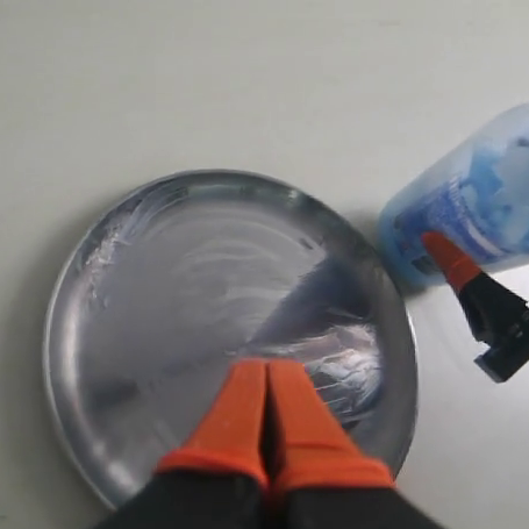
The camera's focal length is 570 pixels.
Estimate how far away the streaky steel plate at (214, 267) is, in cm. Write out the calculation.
Actual size ~ 25.7 cm
Opposite edges: (43, 353), (404, 307)
Apparent size = sqrt((404 - 43)**2 + (353 - 307)**2) = 364 px
Depth = focal length * actual size / apparent size = 570 * 25.7 / 364 = 40.2 cm
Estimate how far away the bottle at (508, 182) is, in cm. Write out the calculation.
Actual size ~ 8.6 cm
Opposite edges: (493, 118), (527, 262)
Apparent size = sqrt((527 - 493)**2 + (262 - 118)**2) = 148 px
Depth = focal length * actual size / apparent size = 570 * 8.6 / 148 = 33.1 cm
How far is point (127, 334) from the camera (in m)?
0.36
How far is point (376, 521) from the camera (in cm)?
6.6
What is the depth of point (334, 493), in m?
0.07
